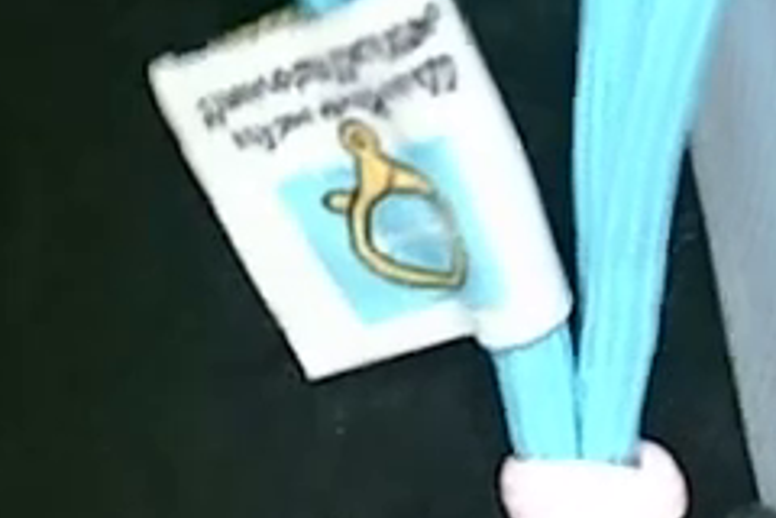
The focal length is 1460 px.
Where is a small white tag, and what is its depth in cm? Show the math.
Position in the image: (347, 140)
Edges: (301, 20), (422, 345)
Size in the image = sqrt((422 - 301)^2 + (345 - 20)^2) = 347 px
Physical size: about 3.0 cm
Distance = focal length * physical size / size in the image = 1460 * 3.0 / 347 = 12.6 cm
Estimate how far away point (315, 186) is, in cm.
12.5
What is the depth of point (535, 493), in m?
0.122
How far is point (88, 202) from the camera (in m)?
0.130
